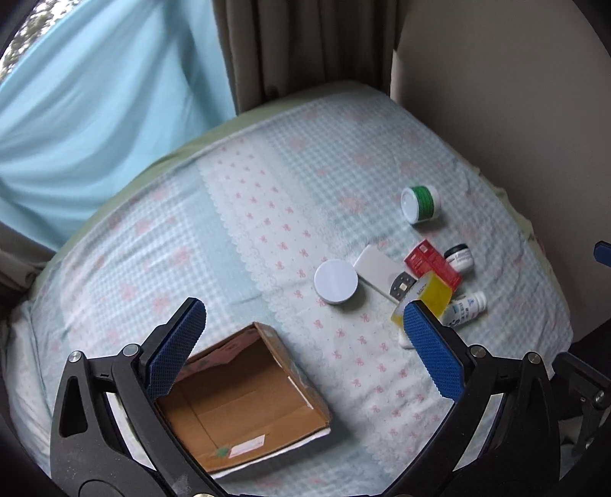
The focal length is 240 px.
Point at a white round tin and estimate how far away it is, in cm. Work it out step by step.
Pixel: (336, 282)
Endpoints: (323, 262), (347, 300)
Size in pixels = sqrt((347 - 323)^2 + (300 - 262)^2) = 45 px
Physical size: about 7.3 cm
Depth = focal length * physical size / size in pixels = 240 * 7.3 / 45 = 38.9 cm
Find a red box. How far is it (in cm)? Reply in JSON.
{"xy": [432, 263], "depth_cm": 33.2}
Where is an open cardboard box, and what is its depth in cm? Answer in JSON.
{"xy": [244, 398], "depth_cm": 31.2}
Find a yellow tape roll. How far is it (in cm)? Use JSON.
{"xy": [433, 294], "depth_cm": 25.5}
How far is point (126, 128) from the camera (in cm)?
58.4
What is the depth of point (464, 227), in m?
0.41
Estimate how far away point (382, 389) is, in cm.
30.4
